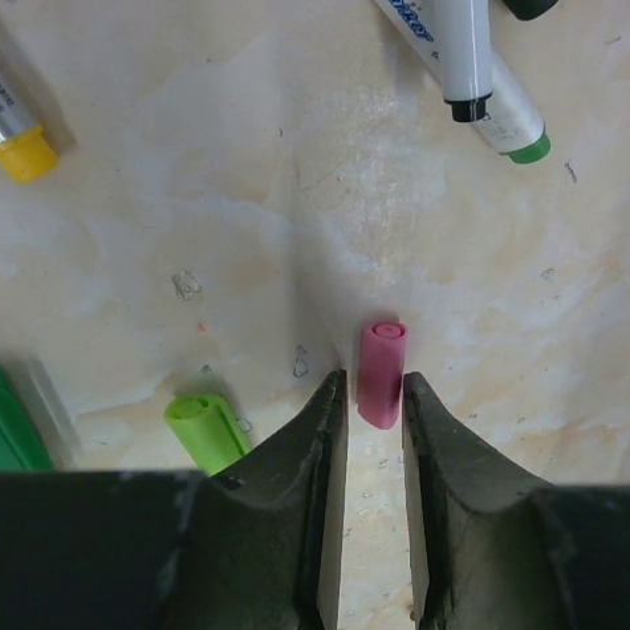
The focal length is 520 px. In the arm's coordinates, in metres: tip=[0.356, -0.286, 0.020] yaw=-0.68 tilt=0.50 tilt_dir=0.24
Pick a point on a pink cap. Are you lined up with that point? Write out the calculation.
Pink cap: at (383, 338)
Where the gripper would land: (377, 385)
Error right in the image ≈ 0.001 m
Error up in the image ≈ 0.016 m
Image right, in the arm's axes = (cos(yaw), sin(yaw)) = (cos(-0.68), sin(-0.68)) = (0.778, -0.629)
Image up, in the arm's axes = (-sin(yaw), cos(yaw)) = (0.629, 0.778)
Move = error right × image right + error up × image up = 0.001 × (0.778, -0.629) + 0.016 × (0.629, 0.778) = (0.011, 0.012) m
Goal = tip + move = (0.356, -0.286) + (0.011, 0.012) = (0.367, -0.274) m
Distance to move = √(0.011² + 0.012²) = 0.016 m
Lined up (within 0.02 m)? 0.016 < 0.02, so yes
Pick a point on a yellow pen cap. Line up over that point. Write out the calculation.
Yellow pen cap: at (27, 158)
Where the gripper would land: (377, 385)
Error right in the image ≈ -0.068 m
Error up in the image ≈ 0.070 m
Image right, in the arm's axes = (cos(yaw), sin(yaw)) = (cos(-0.68), sin(-0.68)) = (0.778, -0.629)
Image up, in the arm's axes = (-sin(yaw), cos(yaw)) = (0.629, 0.778)
Move = error right × image right + error up × image up = -0.068 × (0.778, -0.629) + 0.070 × (0.629, 0.778) = (-0.009, 0.097) m
Goal = tip + move = (0.356, -0.286) + (-0.009, 0.097) = (0.347, -0.189) m
Distance to move = √((-0.009)² + 0.097²) = 0.097 m
Lined up before the move (within 0.02 m)? 0.097 ≥ 0.02, so no
